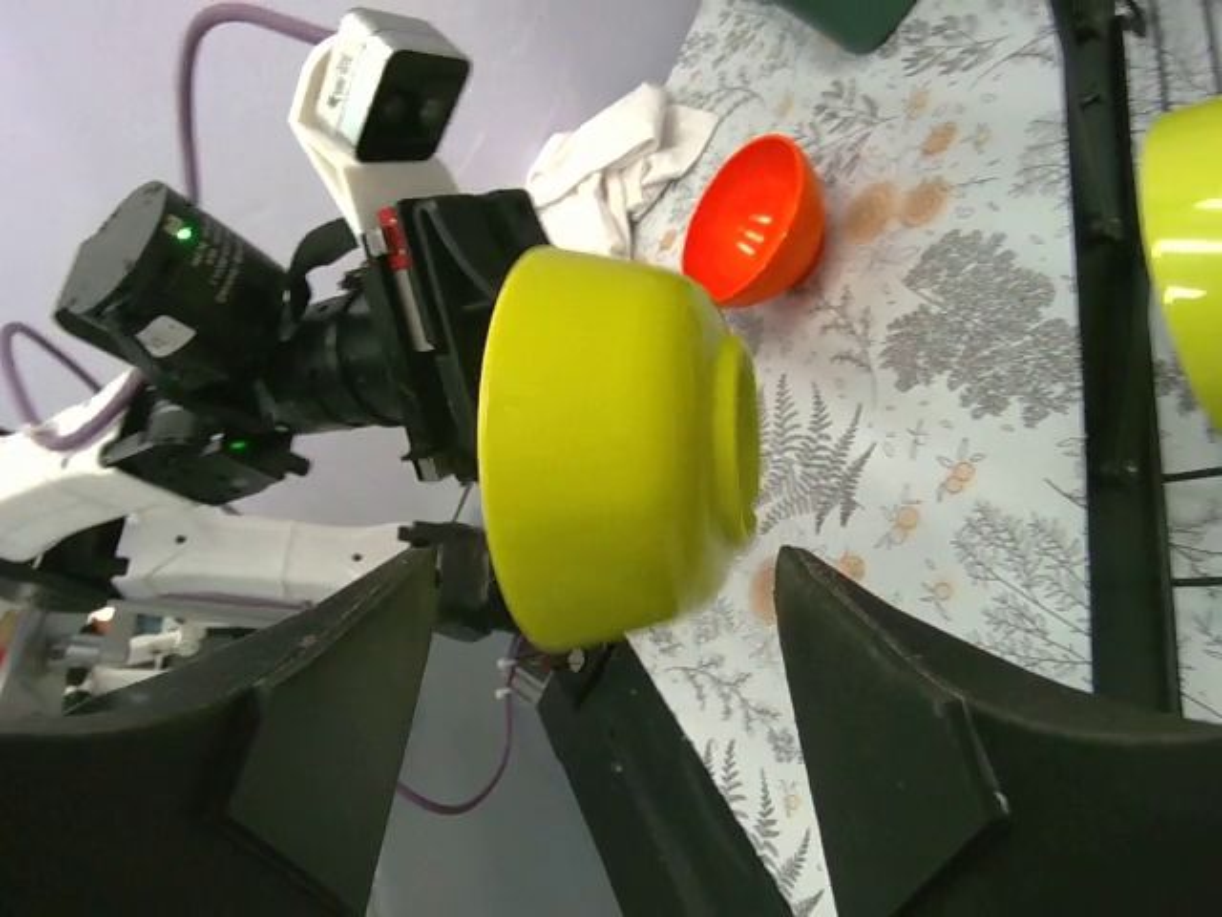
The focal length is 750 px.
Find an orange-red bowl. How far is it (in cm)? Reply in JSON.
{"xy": [739, 209], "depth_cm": 50.9}
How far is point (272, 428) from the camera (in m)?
0.331
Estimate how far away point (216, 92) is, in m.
0.656
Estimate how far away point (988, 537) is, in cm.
34.0
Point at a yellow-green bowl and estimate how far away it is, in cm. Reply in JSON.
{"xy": [617, 386], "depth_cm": 16.1}
